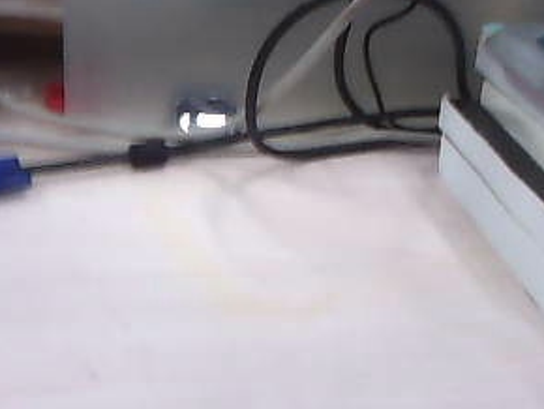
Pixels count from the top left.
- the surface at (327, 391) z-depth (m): 0.352
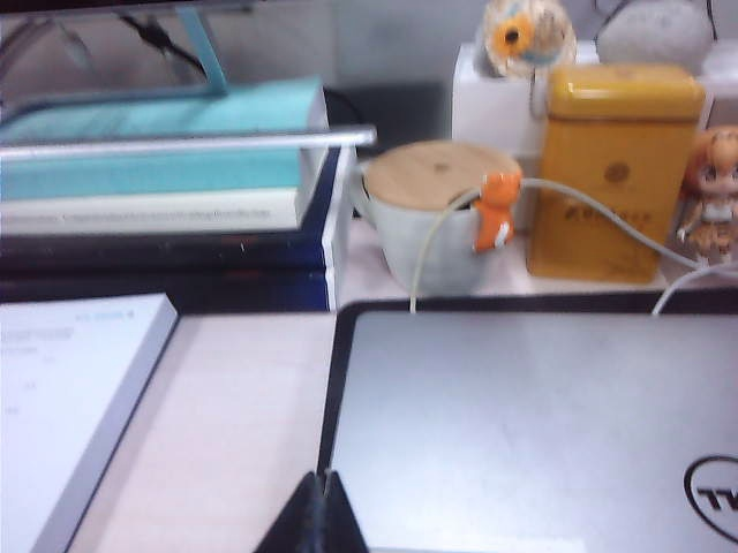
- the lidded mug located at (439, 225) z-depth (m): 0.309
